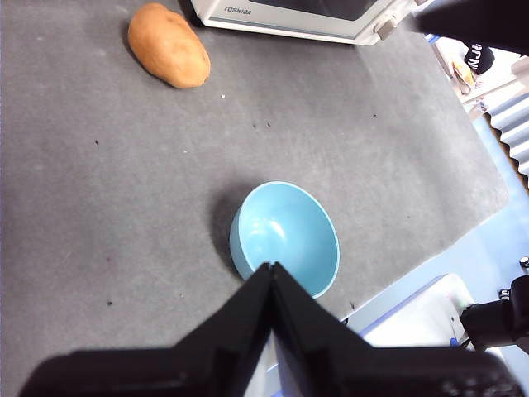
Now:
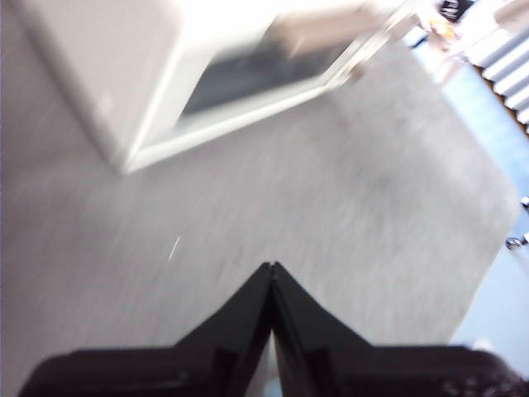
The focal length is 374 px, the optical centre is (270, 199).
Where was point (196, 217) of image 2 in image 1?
[241, 90]
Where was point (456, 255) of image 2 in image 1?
[445, 207]
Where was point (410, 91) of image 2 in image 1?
[426, 80]
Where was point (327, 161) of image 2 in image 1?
[349, 98]
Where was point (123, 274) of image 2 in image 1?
[184, 101]
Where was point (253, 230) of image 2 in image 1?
[283, 117]
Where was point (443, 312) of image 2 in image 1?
[426, 239]
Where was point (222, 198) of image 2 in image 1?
[263, 87]
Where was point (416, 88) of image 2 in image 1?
[431, 79]
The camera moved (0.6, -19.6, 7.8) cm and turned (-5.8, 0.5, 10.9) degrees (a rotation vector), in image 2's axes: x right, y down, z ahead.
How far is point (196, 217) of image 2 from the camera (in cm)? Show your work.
Match in image 1: (241, 90)
Lens distortion: small
Without the rotation = (241, 90) rotated by (5.8, -0.5, -10.9) degrees = (212, 56)
Disparity in y = 56 − 217 = -161 px
Pixels from centre = 56 − 199 = -143 px
Depth = (focal length × move down − pixels from centre × move ahead) ÷ disparity = (374 × (-19.6) − (-143) × 7.8) ÷ (-161) = (-7330.4 − (-1115.4)) ÷ (-161) = -6215 ÷ (-161) = 38.6 cm
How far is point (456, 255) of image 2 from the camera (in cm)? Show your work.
Match in image 1: (445, 207)
Lens distortion: small
Without the rotation = (445, 207) rotated by (5.8, -0.5, -10.9) degrees = (437, 136)
Disparity in y = 136 − 255 = -119 px
Pixels from centre = 136 − 199 = -63 px
Depth = (focal length × move down − pixels from centre × move ahead) ÷ disparity = (374 × (-19.6) − (-63) × 7.8) ÷ (-119) = (-7330.4 − (-491.4)) ÷ (-119) = -6839 ÷ (-119) = 57.5 cm
